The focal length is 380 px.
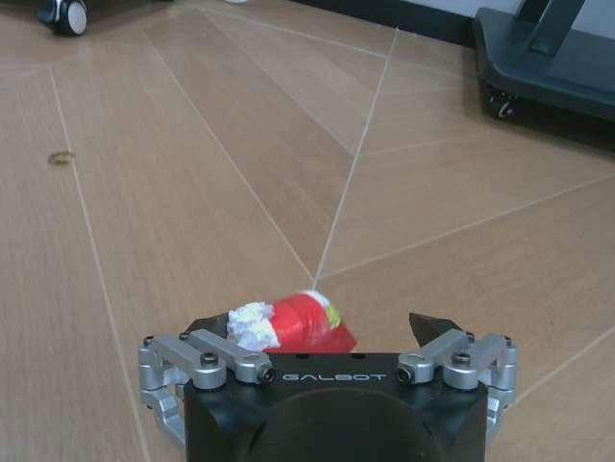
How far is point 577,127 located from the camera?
0.624 metres

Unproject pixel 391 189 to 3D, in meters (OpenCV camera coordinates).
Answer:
(0.095, -0.049, 0.403)

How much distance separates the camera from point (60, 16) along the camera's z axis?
1.680 ft

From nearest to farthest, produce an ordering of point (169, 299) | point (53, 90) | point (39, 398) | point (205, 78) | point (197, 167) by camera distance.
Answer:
1. point (39, 398)
2. point (169, 299)
3. point (197, 167)
4. point (53, 90)
5. point (205, 78)

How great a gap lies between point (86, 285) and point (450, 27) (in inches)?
36.62

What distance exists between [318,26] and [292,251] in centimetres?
66.6

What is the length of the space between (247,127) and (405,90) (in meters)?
0.310

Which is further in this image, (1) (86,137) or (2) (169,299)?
(1) (86,137)

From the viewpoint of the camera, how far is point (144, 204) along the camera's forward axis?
32.3 centimetres

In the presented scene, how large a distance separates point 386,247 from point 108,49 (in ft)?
1.620

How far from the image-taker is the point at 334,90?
0.567 metres

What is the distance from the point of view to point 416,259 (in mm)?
332

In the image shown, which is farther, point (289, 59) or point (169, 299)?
point (289, 59)

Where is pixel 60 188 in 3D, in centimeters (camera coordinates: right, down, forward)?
(-20.9, -4.0, 32.0)

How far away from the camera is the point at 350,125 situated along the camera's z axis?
494mm

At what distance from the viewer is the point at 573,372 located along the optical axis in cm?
27.2

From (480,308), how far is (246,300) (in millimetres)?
188

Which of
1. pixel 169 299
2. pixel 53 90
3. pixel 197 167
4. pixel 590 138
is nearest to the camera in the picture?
pixel 169 299

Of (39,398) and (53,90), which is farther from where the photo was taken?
(53,90)

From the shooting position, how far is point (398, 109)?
0.559 m

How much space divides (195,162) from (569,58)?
612mm

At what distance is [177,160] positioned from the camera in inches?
14.79

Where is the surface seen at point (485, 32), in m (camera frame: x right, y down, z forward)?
(0.313, -0.348, 0.638)
